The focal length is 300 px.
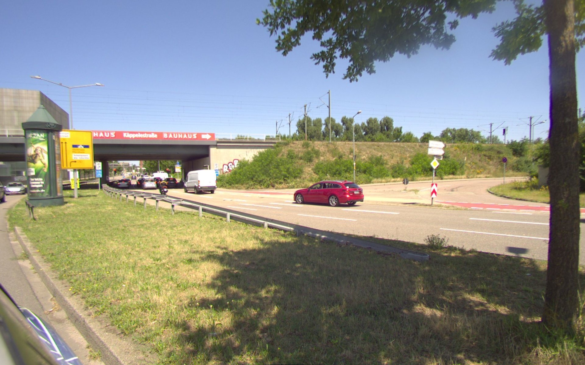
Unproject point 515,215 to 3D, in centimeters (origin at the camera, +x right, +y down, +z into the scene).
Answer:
(914, 132, 1222)

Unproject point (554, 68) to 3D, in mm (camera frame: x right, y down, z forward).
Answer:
(2119, -872, 2419)

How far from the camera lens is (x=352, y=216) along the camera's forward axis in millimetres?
12986

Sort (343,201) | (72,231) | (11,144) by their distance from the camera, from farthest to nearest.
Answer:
(11,144) > (343,201) > (72,231)

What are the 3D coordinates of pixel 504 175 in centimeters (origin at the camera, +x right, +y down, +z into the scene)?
(3468, -98, 4864)

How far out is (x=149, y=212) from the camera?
14.1 metres

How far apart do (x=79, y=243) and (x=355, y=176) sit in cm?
3527

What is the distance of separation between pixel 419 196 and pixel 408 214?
12761 millimetres

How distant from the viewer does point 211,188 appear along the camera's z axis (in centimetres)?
3182

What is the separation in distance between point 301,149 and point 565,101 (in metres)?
44.2

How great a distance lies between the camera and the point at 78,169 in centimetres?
2441

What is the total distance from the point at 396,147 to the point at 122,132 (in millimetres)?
43121

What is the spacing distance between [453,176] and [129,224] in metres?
45.5

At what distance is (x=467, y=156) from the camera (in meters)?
54.4

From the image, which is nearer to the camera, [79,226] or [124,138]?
[79,226]

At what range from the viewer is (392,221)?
1079cm

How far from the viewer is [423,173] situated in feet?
150

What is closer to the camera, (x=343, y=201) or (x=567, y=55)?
(x=567, y=55)

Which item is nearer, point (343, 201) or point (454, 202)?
point (343, 201)

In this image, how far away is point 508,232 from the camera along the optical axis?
8.39 m

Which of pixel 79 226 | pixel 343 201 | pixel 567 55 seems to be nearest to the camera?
pixel 567 55

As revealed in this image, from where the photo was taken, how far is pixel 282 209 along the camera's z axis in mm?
16460

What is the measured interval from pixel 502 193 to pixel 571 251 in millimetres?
20904
